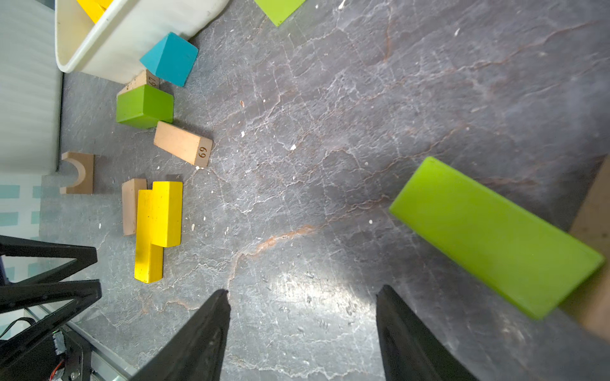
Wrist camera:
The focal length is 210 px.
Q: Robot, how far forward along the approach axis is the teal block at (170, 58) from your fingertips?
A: 17.0 cm.
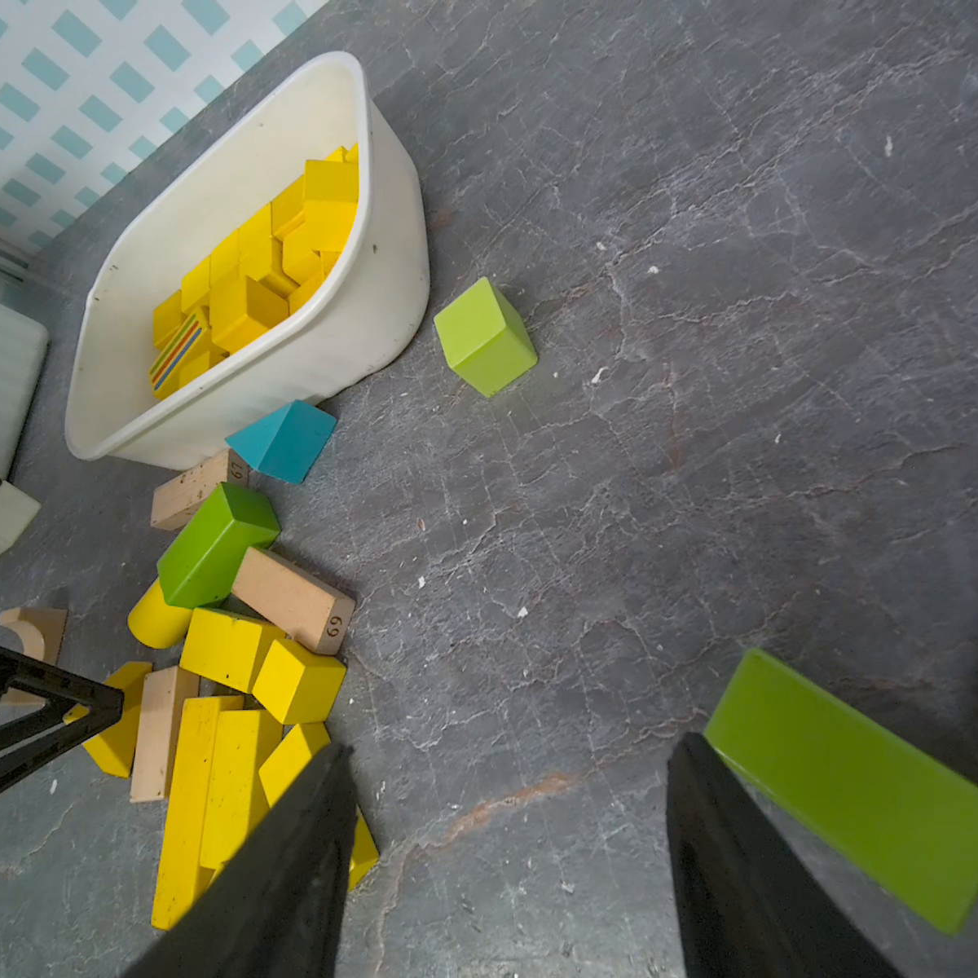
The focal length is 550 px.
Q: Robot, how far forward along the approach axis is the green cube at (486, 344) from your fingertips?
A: 16.1 cm.
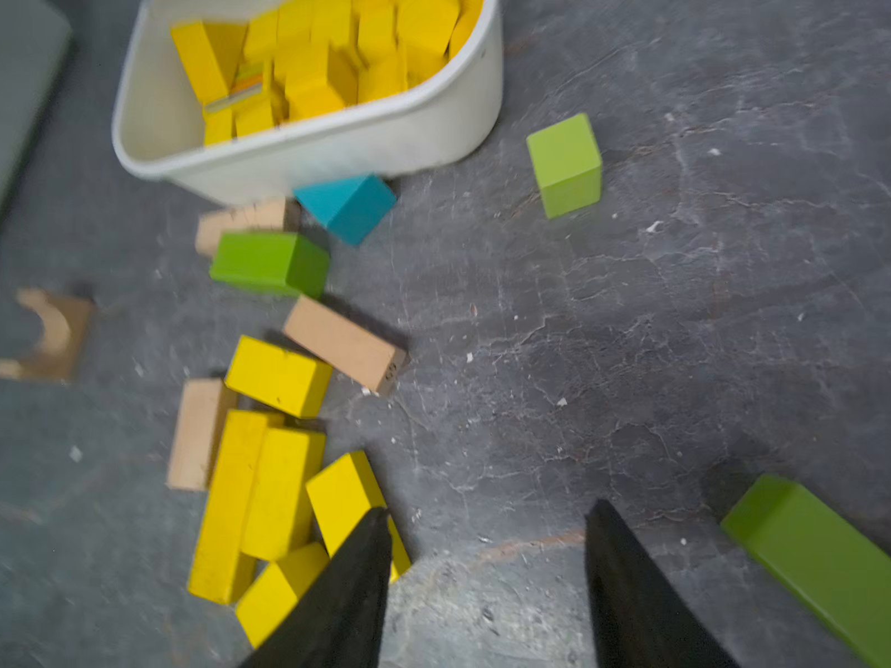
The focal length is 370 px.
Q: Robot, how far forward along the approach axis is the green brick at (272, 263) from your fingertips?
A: 14.6 cm.
